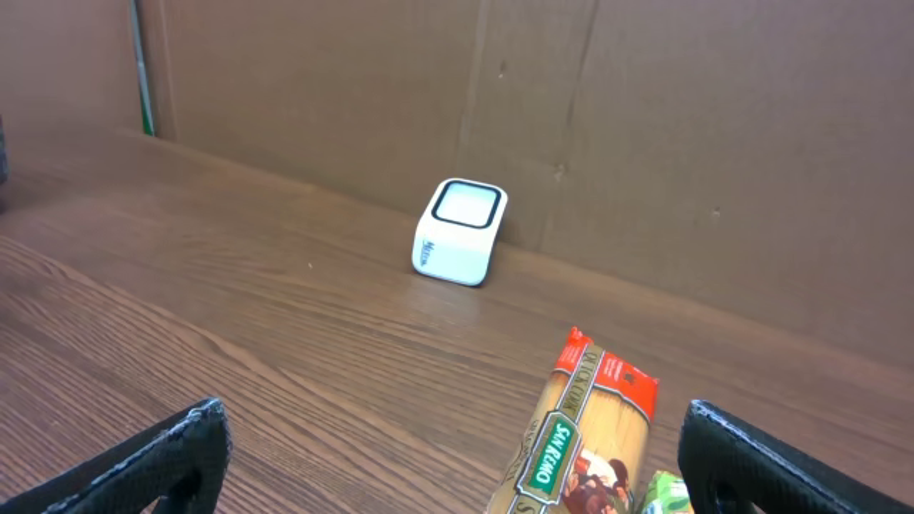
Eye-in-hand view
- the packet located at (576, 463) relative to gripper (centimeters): 7.3 right, 15.7 down, 12.8 forward
